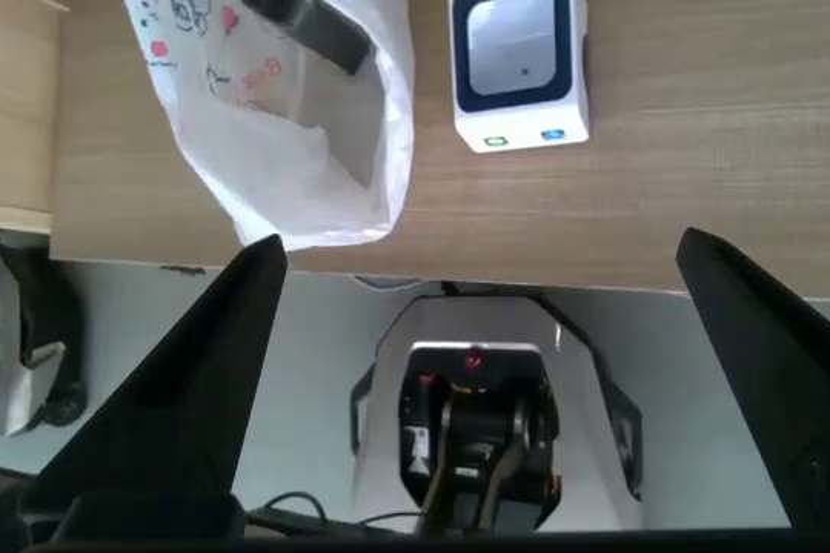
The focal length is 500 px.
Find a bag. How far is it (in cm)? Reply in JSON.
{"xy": [292, 129], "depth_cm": 46.7}
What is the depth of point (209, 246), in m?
0.55
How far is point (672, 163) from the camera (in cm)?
37.4
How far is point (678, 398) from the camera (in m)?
1.00
